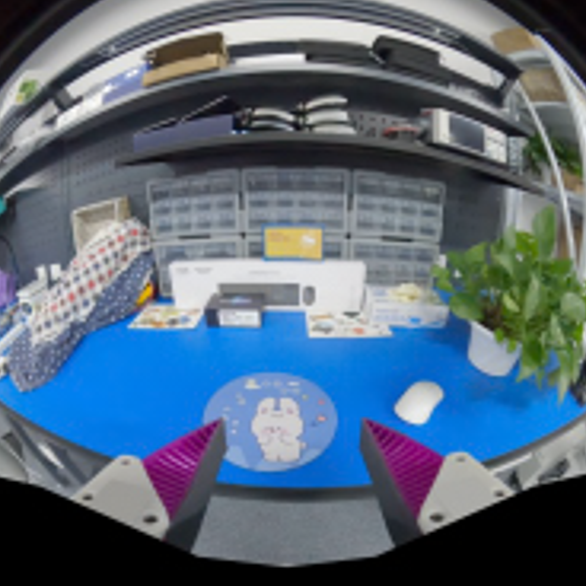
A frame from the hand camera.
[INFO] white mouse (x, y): x=418, y=402
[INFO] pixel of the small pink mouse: Not in view
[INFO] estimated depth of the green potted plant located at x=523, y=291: 36 centimeters
